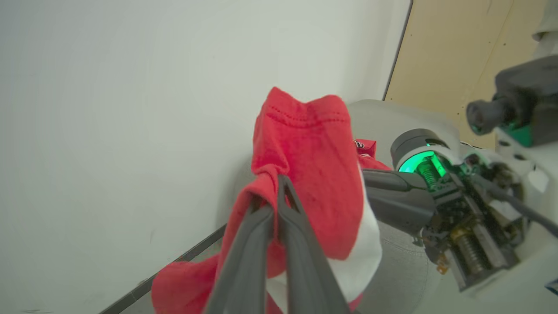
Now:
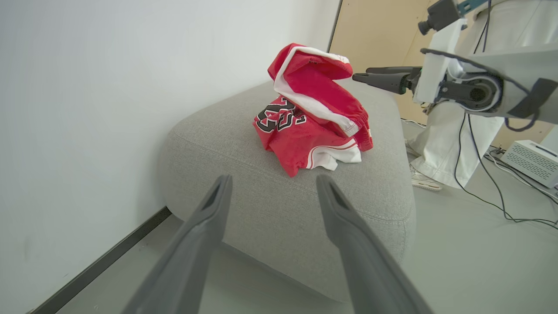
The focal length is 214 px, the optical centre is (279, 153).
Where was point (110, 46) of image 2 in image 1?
[210, 109]
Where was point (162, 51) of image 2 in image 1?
[241, 108]
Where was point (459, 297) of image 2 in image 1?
out of view
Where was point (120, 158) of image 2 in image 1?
[208, 181]
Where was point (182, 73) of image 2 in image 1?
[253, 120]
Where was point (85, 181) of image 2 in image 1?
[186, 197]
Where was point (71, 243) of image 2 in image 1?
[172, 239]
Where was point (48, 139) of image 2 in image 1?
[171, 169]
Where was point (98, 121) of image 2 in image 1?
[199, 157]
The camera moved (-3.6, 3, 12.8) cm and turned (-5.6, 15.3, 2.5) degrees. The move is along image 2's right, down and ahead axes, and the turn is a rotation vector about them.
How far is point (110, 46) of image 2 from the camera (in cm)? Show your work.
Match in image 1: (210, 109)
Lens distortion: too large to triangulate
Depth by eye ≈ 34.5 cm
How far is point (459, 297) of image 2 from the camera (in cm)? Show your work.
Match in image 1: out of view, so can't triangulate
Depth by eye ≈ 58.5 cm
